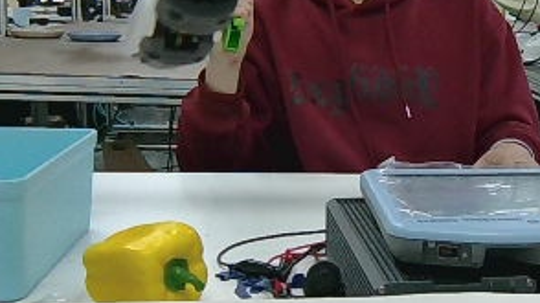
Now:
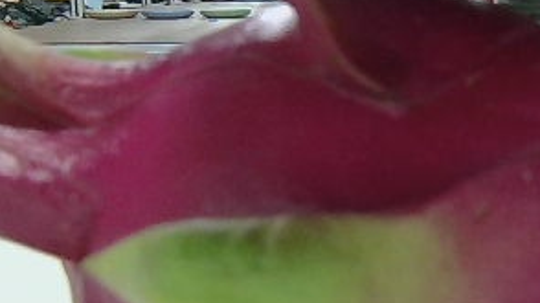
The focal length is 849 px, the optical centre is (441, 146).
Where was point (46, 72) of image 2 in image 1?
out of view
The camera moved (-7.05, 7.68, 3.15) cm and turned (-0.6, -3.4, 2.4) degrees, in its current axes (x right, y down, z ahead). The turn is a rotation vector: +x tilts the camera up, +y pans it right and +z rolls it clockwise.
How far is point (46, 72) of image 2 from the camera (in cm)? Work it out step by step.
Same point in image 1: out of view, so can't triangulate
Depth by eye: about 10.0 cm
